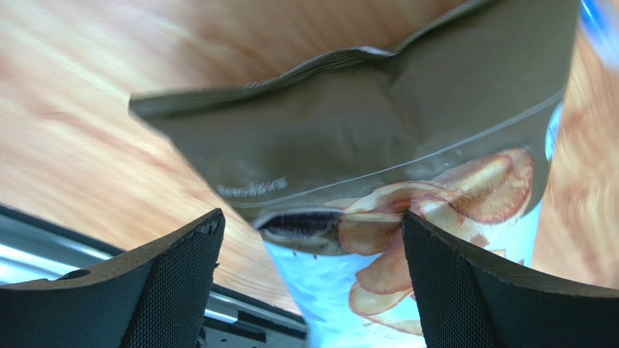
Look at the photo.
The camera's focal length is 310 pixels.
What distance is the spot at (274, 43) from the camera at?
5.8 in
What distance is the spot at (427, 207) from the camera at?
5.3 in
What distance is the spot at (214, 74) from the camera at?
6.0 in
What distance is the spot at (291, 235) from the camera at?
5.3 in
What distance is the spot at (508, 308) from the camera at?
2.7 in
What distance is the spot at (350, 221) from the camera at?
5.3 in
